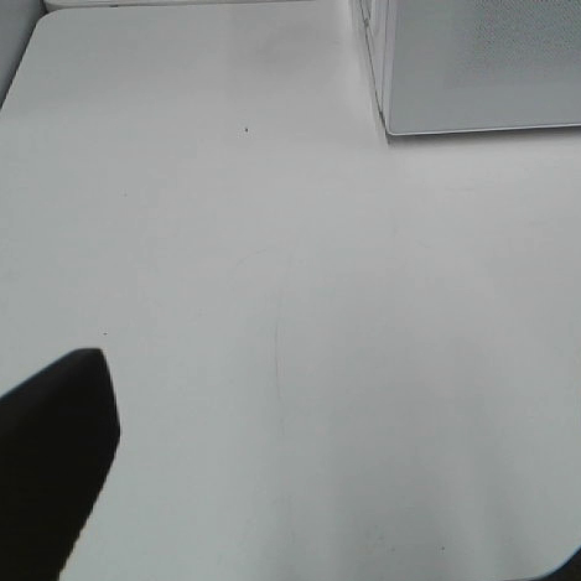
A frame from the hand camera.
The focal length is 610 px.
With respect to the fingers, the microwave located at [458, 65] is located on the right.
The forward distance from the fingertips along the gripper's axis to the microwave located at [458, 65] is 0.408 m.
